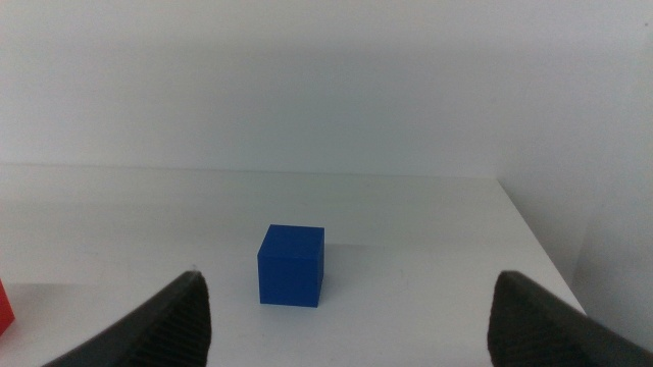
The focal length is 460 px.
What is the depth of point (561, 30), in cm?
57.4
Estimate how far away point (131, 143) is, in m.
0.654
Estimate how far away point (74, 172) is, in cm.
64.9
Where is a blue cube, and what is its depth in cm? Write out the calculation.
Pixel: (291, 266)
Edges: (288, 305), (292, 226)
Size in pixels = sqrt((292 - 288)**2 + (305 - 226)**2) = 79 px
Real size ~ 6.8 cm
Distance = focal length * real size / size in pixels = 460 * 6.8 / 79 = 39.6 cm
